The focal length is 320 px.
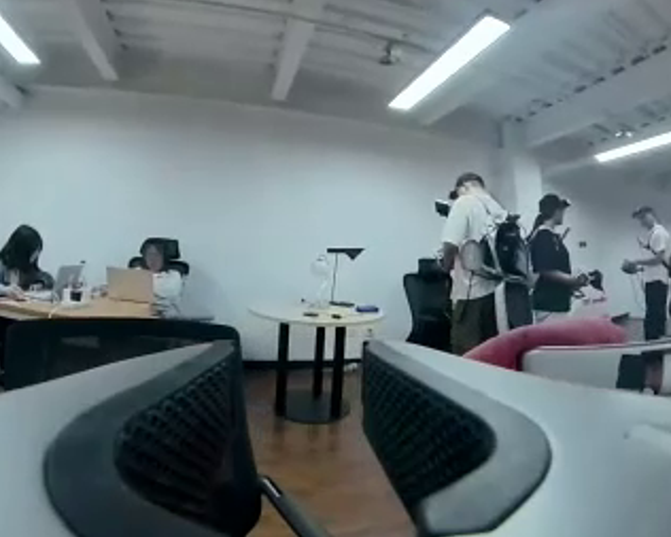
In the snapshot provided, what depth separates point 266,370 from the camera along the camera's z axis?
296.2 centimetres

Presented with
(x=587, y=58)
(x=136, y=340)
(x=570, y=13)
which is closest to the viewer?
(x=136, y=340)

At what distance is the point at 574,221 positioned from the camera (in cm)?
411.3

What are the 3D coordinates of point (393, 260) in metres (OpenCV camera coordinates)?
(0.603, -0.079, 3.330)

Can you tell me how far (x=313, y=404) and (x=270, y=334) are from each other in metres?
0.89

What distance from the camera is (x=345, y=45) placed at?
229.1cm

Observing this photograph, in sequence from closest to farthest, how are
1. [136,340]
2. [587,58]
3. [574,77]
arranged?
[136,340] < [587,58] < [574,77]

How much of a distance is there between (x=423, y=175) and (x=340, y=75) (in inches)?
55.37

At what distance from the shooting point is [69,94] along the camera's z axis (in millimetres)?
2168

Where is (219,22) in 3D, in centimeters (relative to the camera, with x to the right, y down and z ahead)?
(-90.1, -192.3, 192.9)

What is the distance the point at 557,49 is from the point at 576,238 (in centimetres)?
290.8

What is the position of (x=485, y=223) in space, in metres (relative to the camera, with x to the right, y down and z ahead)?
(0.917, -0.244, 1.879)

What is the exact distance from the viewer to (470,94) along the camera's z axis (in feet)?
8.37

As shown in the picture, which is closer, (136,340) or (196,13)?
(136,340)

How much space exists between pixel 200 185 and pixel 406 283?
1.99 meters

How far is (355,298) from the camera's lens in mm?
3221

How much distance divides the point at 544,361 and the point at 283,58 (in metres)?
2.63

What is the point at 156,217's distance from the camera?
2.57 meters

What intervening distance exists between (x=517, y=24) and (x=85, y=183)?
3.89 m

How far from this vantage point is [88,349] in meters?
0.53

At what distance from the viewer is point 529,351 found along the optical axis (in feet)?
0.64

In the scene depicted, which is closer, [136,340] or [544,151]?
[136,340]

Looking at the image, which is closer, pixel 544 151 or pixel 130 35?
pixel 130 35
